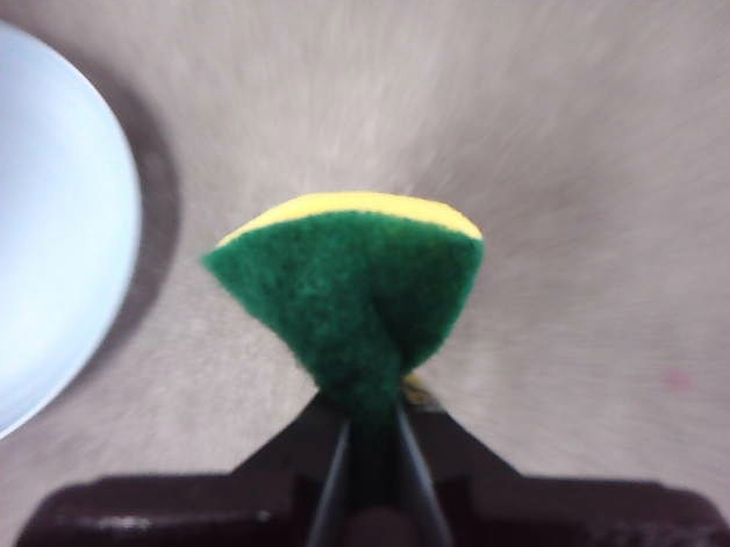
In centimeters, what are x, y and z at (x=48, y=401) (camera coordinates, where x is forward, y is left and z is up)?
(21.1, 12.6, -5.1)

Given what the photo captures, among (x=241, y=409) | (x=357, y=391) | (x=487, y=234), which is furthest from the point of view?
(x=487, y=234)

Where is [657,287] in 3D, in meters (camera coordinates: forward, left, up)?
(0.258, -0.144, -0.007)

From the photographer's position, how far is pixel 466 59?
27.4 centimetres

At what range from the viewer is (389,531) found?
0.259 feet

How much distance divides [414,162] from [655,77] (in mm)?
140

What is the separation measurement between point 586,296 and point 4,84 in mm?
293

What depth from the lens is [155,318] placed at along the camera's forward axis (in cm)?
24.1

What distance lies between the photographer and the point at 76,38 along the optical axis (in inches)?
10.33

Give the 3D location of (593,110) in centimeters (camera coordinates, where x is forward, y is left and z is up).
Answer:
(27.2, -11.9, 8.5)

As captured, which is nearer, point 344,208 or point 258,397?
point 344,208

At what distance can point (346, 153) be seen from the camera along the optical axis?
259 mm

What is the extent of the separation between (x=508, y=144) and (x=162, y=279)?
18.1cm

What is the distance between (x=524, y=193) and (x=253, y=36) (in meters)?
0.159

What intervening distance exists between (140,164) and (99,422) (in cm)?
11.9

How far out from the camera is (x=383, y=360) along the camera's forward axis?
0.105 meters

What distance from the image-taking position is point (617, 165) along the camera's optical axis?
26.8 cm

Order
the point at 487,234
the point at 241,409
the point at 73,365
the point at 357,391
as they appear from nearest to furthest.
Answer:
the point at 357,391, the point at 73,365, the point at 241,409, the point at 487,234

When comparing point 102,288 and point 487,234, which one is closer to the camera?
point 102,288

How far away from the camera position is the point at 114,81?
0.260 meters

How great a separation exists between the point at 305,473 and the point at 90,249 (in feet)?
0.667

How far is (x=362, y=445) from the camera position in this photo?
0.102 meters

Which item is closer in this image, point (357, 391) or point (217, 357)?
point (357, 391)
